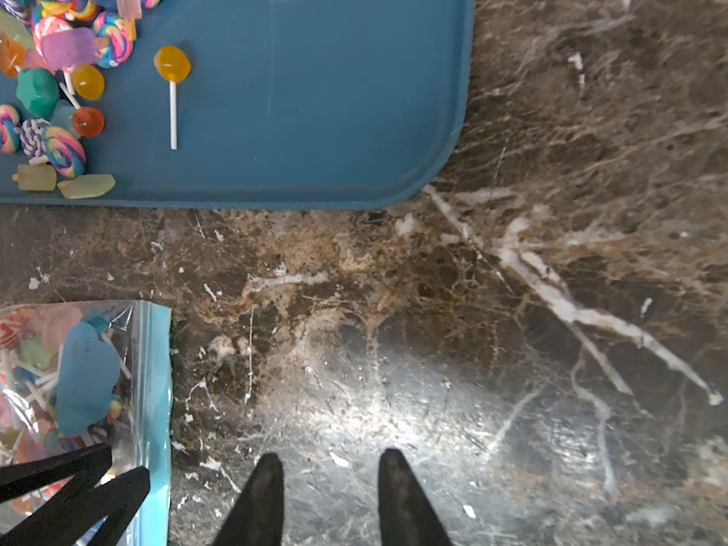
Seen from the camera, the blue tray @ (319, 80) lies at a depth of 15.2 cm.
The real-world distance between the surface at (481, 113) and the blue tray @ (319, 80) is approximately 6.7 cm.
The camera is separated from the surface at (582, 393) by 14.4 cm.
The surface at (481, 113) appears at a camera distance of 14.3 cm.
